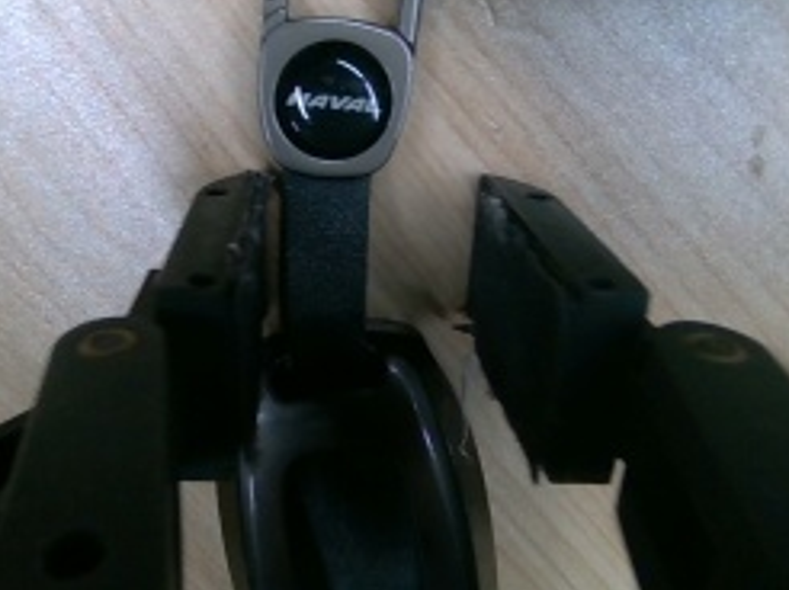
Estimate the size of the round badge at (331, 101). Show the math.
Actual size ≈ 1.3 cm
Endpoints: (331, 43), (331, 158)
Apparent size = 158 - 43 = 115 px
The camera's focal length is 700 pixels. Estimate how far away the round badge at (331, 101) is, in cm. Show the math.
Distance from the camera = focal length · actual size / apparent size = 700 · 1.3 / 115 = 7.9 cm
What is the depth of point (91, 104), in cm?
10.1
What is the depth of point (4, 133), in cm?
10.3
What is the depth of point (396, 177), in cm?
10.4
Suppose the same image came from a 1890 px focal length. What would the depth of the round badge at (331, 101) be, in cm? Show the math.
Distance from the camera = focal length · actual size / apparent size = 1890 · 1.3 / 115 = 21.4 cm
